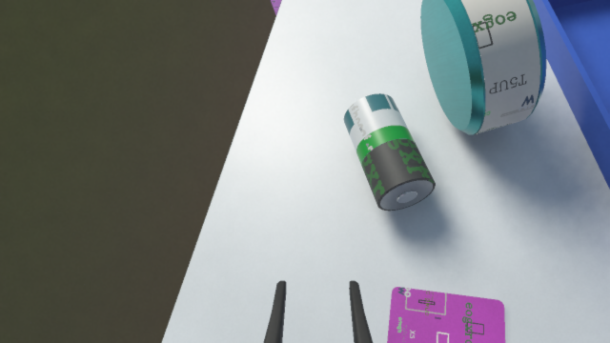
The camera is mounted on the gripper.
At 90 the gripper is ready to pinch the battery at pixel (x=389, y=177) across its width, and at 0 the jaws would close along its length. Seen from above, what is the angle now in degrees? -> 75
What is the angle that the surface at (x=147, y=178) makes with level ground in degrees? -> 90
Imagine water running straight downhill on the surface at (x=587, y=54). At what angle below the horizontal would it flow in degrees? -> 0
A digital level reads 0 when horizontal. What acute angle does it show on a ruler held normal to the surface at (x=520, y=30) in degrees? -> 54
